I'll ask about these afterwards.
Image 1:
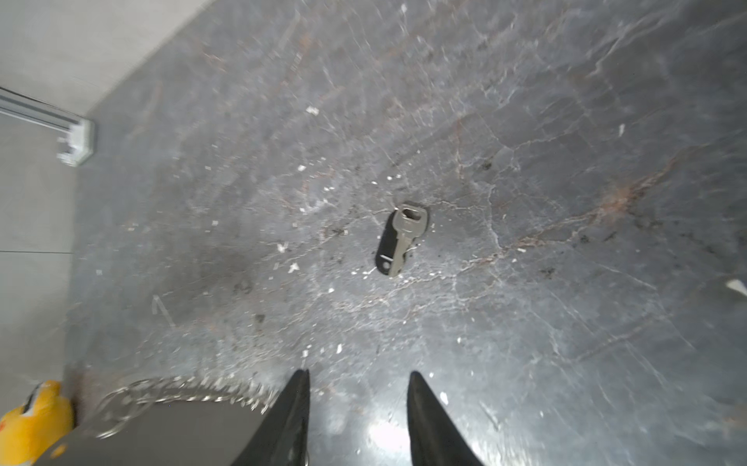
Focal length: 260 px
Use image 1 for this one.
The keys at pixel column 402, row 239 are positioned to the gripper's right.
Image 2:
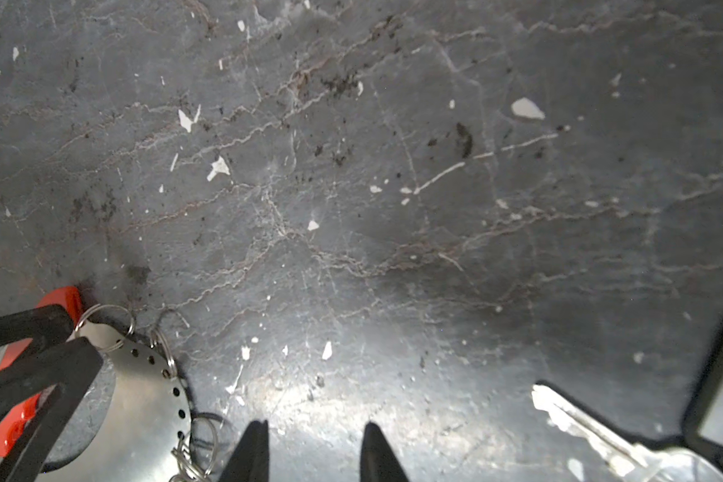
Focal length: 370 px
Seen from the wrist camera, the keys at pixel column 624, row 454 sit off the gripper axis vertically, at 0.020 meters down.
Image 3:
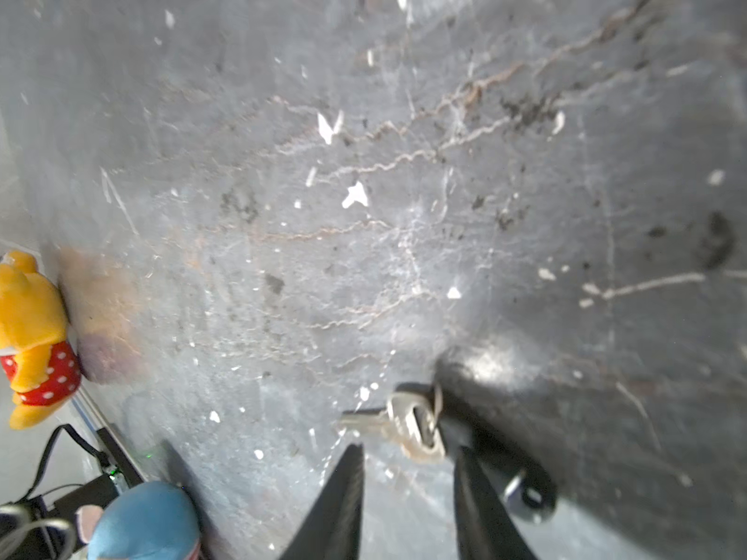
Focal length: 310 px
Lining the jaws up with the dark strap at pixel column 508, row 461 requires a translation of 0.032 meters right and 0.003 meters down.
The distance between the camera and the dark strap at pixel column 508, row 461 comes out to 0.097 meters.
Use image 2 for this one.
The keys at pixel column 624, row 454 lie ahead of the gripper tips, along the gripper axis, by 0.008 meters.
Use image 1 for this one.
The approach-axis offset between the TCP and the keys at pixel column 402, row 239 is 0.111 meters.
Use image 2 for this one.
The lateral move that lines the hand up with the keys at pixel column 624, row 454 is 0.094 meters right.
